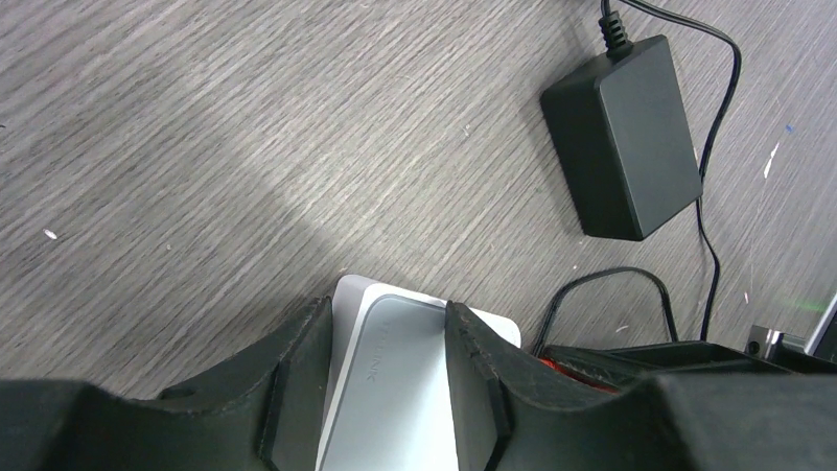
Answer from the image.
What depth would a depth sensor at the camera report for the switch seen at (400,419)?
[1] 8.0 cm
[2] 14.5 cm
2
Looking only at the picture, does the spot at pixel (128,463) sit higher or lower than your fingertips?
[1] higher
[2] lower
2
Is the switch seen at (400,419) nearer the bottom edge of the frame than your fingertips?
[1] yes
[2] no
1
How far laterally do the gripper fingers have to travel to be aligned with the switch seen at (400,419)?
Right 0.5 cm.
